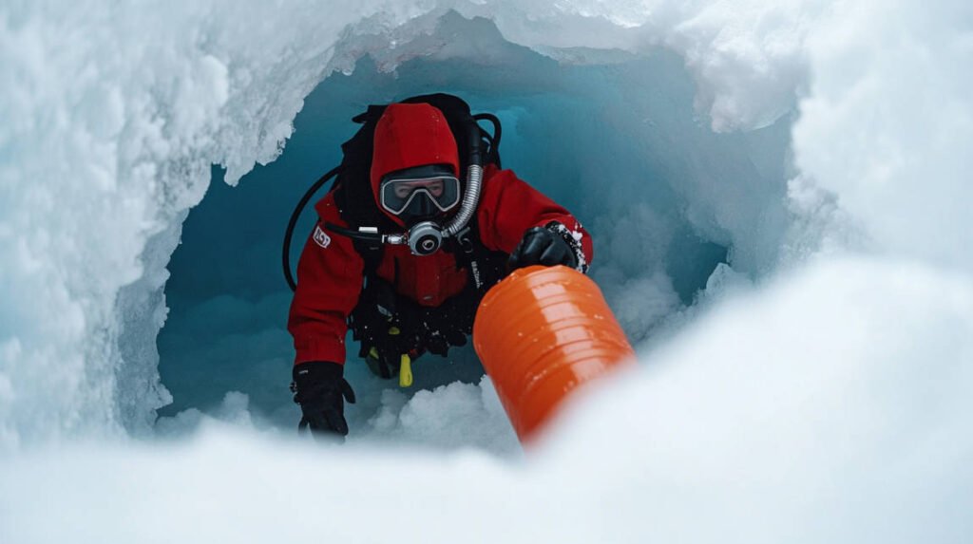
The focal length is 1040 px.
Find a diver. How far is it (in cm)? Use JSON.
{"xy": [412, 249], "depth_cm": 215.0}
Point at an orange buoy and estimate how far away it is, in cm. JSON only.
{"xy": [544, 340], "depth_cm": 163.3}
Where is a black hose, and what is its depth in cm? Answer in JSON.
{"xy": [295, 223], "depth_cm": 261.2}
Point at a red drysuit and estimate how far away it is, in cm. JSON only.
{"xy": [399, 264], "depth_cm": 239.8}
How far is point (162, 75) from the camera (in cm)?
174.1
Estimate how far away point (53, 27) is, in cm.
159.2
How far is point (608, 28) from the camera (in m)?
2.125
